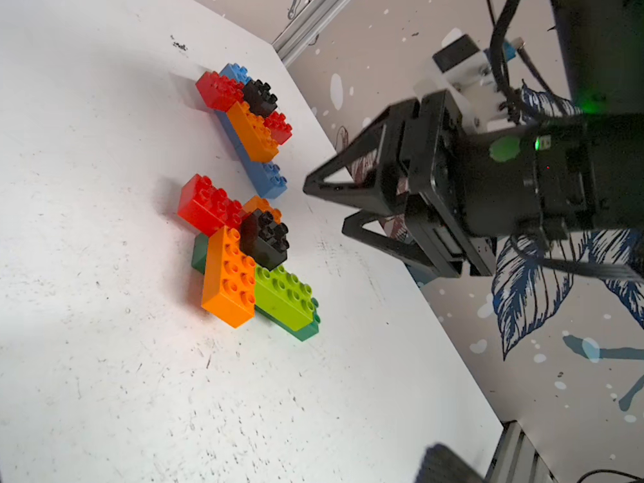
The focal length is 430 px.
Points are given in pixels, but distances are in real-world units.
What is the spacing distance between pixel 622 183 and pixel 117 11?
0.456m

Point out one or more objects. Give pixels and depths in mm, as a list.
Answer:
- black brick (265, 239): 320 mm

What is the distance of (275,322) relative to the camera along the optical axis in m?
0.378

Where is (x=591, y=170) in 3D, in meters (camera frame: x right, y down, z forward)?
(0.118, -0.032, 0.239)

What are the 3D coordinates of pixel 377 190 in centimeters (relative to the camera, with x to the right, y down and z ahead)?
(2.9, -2.9, 27.1)

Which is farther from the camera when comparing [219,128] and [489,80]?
[219,128]

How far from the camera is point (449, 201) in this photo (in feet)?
0.863

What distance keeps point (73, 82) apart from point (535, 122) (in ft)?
1.050

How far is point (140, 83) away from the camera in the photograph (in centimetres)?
39.3

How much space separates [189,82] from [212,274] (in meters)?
0.285

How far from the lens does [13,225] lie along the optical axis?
212mm

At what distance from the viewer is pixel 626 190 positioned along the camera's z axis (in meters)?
0.233

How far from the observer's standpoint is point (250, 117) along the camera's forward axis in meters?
0.462

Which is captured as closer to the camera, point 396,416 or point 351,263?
point 396,416

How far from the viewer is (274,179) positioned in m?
0.472

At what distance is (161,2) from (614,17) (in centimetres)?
51.8

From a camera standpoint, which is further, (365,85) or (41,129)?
(365,85)

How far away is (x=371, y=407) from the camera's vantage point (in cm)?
43.8
